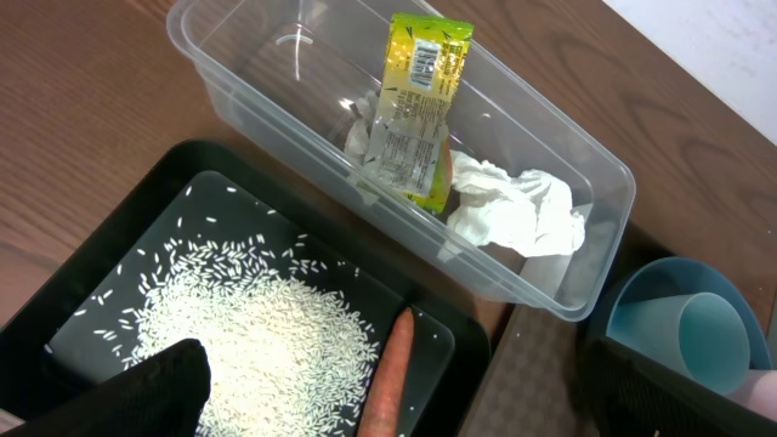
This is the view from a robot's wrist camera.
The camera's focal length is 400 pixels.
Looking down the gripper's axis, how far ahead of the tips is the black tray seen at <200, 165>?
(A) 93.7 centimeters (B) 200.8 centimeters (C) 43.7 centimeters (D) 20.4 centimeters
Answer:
(D) 20.4 centimeters
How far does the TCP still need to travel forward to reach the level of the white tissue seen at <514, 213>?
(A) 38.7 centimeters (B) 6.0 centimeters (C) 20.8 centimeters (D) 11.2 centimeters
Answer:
(C) 20.8 centimeters
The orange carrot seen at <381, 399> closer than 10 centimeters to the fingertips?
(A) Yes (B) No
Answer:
(B) No
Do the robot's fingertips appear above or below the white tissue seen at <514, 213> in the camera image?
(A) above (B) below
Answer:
(B) below
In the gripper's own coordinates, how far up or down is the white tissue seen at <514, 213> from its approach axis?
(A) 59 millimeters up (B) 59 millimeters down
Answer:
(B) 59 millimeters down
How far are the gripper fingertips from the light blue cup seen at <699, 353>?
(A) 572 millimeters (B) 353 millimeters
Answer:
(B) 353 millimeters
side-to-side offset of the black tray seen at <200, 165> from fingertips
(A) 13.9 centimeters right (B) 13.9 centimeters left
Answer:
(B) 13.9 centimeters left
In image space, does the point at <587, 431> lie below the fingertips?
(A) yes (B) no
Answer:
(A) yes
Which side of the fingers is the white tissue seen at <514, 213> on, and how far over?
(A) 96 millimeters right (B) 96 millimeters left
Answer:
(A) 96 millimeters right
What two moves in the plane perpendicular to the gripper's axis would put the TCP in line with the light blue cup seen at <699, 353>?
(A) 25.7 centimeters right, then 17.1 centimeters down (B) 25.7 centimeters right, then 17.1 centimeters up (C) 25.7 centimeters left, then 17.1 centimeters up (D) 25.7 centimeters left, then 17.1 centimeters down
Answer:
(A) 25.7 centimeters right, then 17.1 centimeters down
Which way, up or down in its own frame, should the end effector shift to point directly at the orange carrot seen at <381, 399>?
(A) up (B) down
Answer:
(B) down
